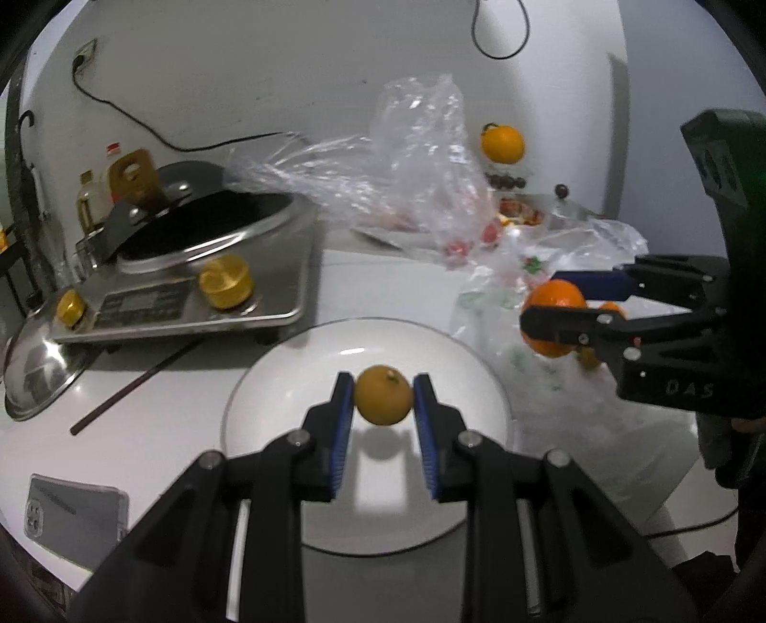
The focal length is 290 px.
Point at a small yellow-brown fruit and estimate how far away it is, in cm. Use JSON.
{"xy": [384, 398], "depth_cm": 10.9}
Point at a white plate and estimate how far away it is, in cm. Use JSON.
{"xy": [384, 509], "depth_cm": 13.3}
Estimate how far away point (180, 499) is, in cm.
4.7
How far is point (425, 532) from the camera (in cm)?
10.8
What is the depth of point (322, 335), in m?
0.231
